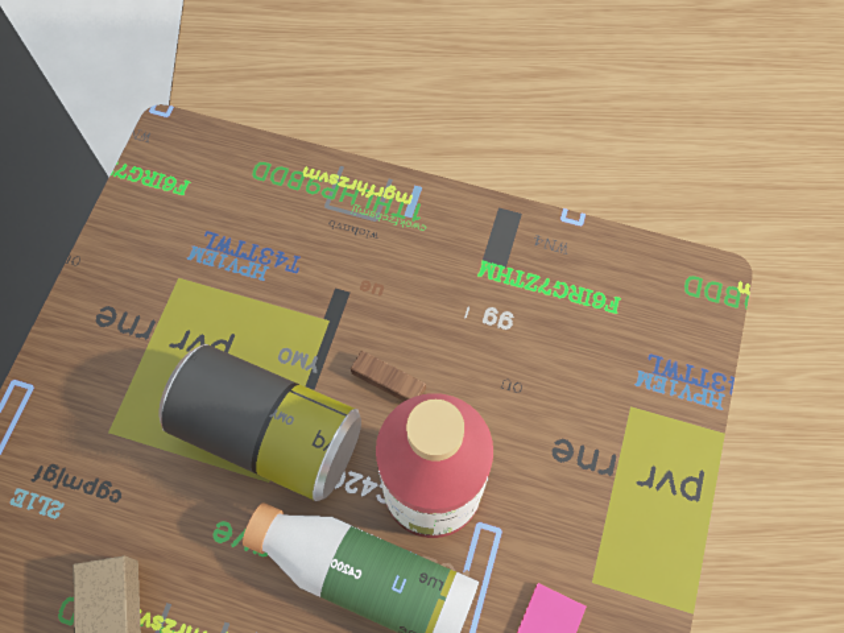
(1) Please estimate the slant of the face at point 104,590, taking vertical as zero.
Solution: Around 90°.
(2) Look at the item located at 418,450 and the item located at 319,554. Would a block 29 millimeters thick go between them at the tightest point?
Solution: No.
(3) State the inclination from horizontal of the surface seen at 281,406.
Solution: Around 15°.
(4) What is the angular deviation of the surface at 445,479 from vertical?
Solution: Around 33°.
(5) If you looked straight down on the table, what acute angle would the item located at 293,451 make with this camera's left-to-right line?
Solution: Around 24°.
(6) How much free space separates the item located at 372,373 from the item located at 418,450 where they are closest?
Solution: Around 26 millimeters.
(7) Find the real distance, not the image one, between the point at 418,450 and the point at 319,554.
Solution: Around 135 millimeters.
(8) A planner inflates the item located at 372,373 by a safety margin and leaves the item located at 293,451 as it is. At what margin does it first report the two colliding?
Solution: Around 32 millimeters.
